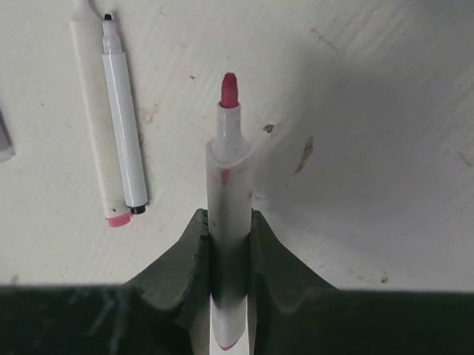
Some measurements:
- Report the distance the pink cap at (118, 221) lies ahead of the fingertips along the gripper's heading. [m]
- 0.016 meters
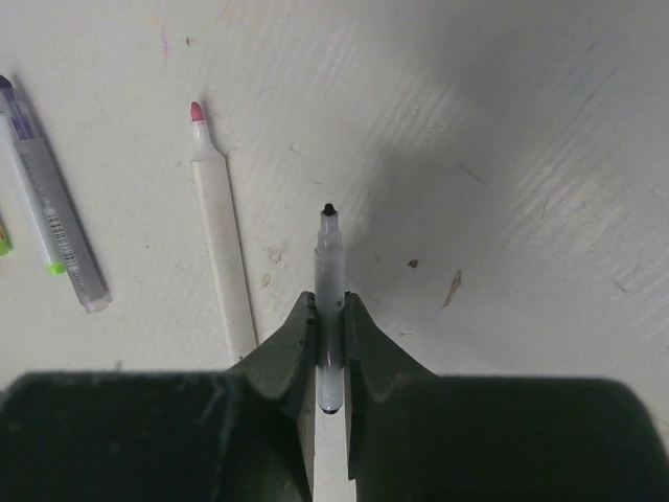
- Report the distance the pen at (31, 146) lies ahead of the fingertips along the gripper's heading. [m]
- 0.060 meters
